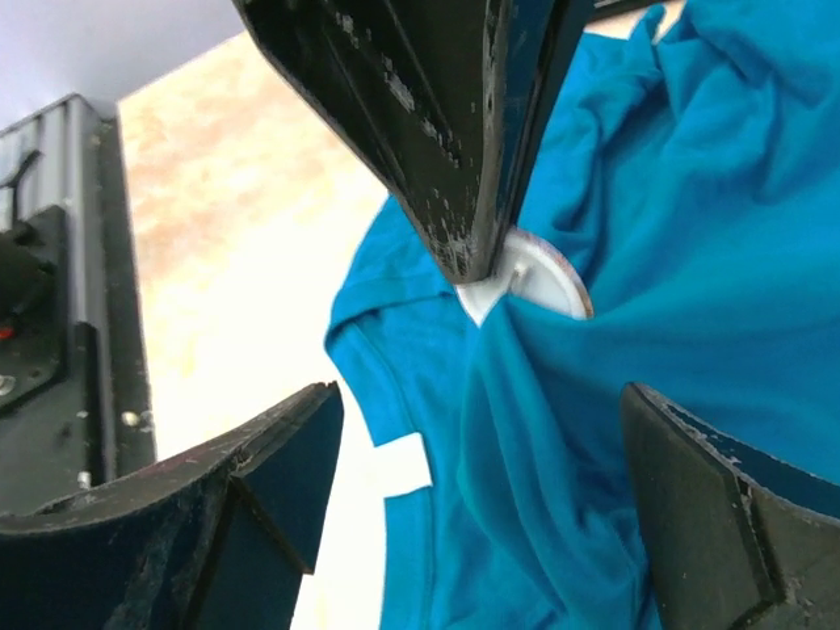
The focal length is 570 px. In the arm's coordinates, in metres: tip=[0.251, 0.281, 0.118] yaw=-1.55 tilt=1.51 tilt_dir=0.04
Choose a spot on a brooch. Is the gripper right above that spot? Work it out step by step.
Brooch: pixel (537, 276)
Spot straight below the gripper: (545, 516)
Offset right in the picture ≈ 0.020 m
Offset up in the picture ≈ 0.021 m
Picture right, in the arm's axes = (cos(yaw), sin(yaw)) = (cos(-1.55), sin(-1.55)) = (0.021, -1.000)
Picture up, in the arm's axes = (-sin(yaw), cos(yaw)) = (1.000, 0.021)
Move = offset right × picture right + offset up × picture up = 0.020 × (0.021, -1.000) + 0.021 × (1.000, 0.021) = (0.021, -0.020) m
Target = tip + move = (0.251, 0.281) + (0.021, -0.020) = (0.272, 0.261) m
Length of the move = √(0.021² + (-0.020)²) = 0.029 m
Lined up (within 0.02 m)? 0.029 ≥ 0.02, so no
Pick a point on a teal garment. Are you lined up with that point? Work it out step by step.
Teal garment: pixel (789, 223)
Spot straight below the gripper: (545, 516)
Offset right in the picture ≈ 0.128 m
Offset up in the picture ≈ 0.126 m
Picture right, in the arm's axes = (cos(yaw), sin(yaw)) = (cos(-1.55), sin(-1.55)) = (0.021, -1.000)
Picture up, in the arm's axes = (-sin(yaw), cos(yaw)) = (1.000, 0.021)
Move = offset right × picture right + offset up × picture up = 0.128 × (0.021, -1.000) + 0.126 × (1.000, 0.021) = (0.129, -0.125) m
Target = tip + move = (0.251, 0.281) + (0.129, -0.125) = (0.380, 0.156) m
Length of the move = √(0.129² + (-0.125)²) = 0.180 m
Lined up (within 0.02 m)? 0.180 ≥ 0.02, so no
